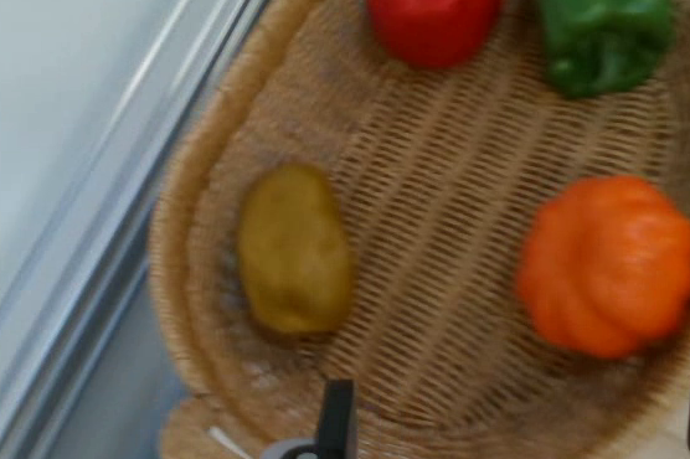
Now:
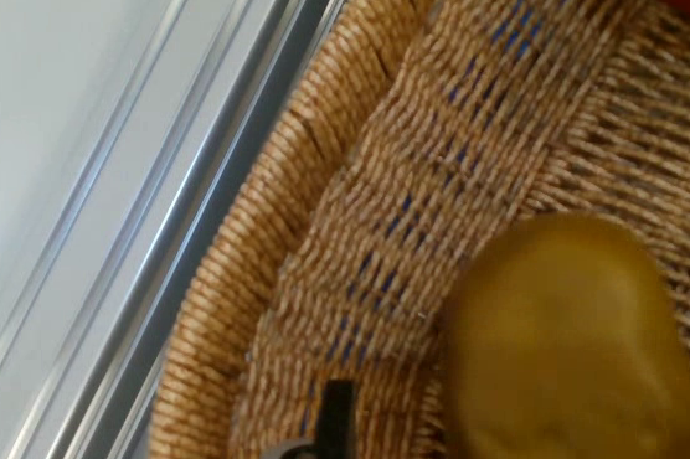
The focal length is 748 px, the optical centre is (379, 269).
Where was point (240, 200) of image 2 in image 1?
[194, 126]
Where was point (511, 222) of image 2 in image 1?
[331, 164]
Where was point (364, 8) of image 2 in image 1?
[252, 45]
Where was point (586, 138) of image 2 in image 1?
[368, 124]
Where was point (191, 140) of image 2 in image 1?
[153, 148]
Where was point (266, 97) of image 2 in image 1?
hidden
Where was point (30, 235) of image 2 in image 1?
[46, 206]
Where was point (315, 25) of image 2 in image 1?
hidden
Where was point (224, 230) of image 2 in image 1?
[186, 138]
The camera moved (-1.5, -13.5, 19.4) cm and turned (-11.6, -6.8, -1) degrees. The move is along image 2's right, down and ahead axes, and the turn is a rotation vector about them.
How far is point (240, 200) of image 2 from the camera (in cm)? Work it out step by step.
Match in image 1: (194, 126)
Lens distortion: small
With the camera's turn undone = (194, 126) rotated by (11.6, 6.8, 1) degrees = (282, -37)
Disparity in y = -37 - 200 = -237 px
Pixels from centre = -37 - 269 = -306 px
Depth = (focal length * move down - pixels from centre * move ahead) / disparity = (748 * (-13.5) - (-306) * 19.4) / (-237) = (-10098 - (-5936.4)) / (-237) = -4161.6 / (-237) = 17.6 cm
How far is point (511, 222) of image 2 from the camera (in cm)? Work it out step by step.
Match in image 1: (331, 164)
Lens distortion: small
With the camera's turn undone = (331, 164) rotated by (11.6, 6.8, 1) degrees = (423, 3)
Disparity in y = 3 - 222 = -219 px
Pixels from centre = 3 - 269 = -266 px
Depth = (focal length * move down - pixels from centre * move ahead) / disparity = (748 * (-13.5) - (-266) * 19.4) / (-219) = (-10098 - (-5160.4)) / (-219) = -4937.6 / (-219) = 22.5 cm
